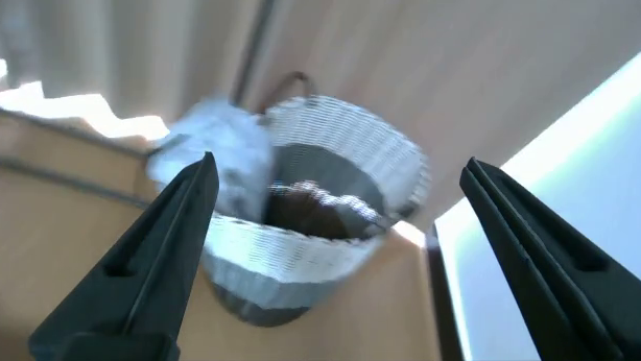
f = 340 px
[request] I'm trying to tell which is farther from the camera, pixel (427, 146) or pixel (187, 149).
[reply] pixel (427, 146)
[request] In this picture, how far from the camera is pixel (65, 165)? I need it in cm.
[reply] 88.6cm
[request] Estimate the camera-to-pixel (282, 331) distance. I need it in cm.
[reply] 85.4cm
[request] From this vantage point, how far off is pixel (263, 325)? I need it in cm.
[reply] 81.7cm
